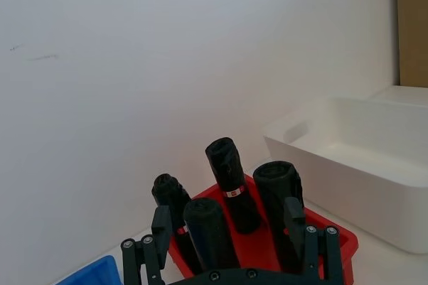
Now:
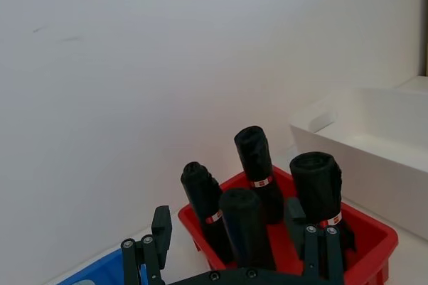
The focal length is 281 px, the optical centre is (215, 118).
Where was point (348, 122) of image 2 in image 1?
[322, 132]
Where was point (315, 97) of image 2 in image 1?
[291, 107]
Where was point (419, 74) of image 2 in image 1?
[394, 83]
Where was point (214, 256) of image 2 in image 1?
[184, 266]
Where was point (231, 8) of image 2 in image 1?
[205, 24]
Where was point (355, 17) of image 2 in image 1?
[327, 31]
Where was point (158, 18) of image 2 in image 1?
[133, 35]
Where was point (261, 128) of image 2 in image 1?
[231, 140]
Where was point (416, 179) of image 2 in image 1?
[375, 185]
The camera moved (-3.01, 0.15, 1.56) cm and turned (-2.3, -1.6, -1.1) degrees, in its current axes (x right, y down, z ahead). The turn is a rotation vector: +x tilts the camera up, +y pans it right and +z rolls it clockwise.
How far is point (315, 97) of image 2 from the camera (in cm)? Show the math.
In image 1: (291, 107)
Lens distortion: small
Without the rotation = (291, 107) rotated by (2.3, 1.6, 1.1) degrees = (300, 97)
Parallax in x = 300 - 315 = -15 px
Pixels from centre = 300 - 215 = 85 px
Depth = (focal length * move right - pixels from centre * move ahead) / parallax = (281 * (-3.01) - 85 * 1.56) / (-15) = (-845.81 - 132.6) / (-15) = -978.41 / (-15) = 65.2 cm
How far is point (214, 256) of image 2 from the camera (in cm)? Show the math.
In image 1: (184, 266)
Lens distortion: small
Without the rotation = (184, 266) rotated by (2.3, 1.6, 1.1) degrees = (190, 251)
Parallax in x = 190 - 214 = -24 px
Pixels from centre = 190 - 215 = -25 px
Depth = (focal length * move right - pixels from centre * move ahead) / parallax = (281 * (-3.01) - (-25) * 1.56) / (-24) = (-845.81 - (-39)) / (-24) = -806.81 / (-24) = 33.6 cm
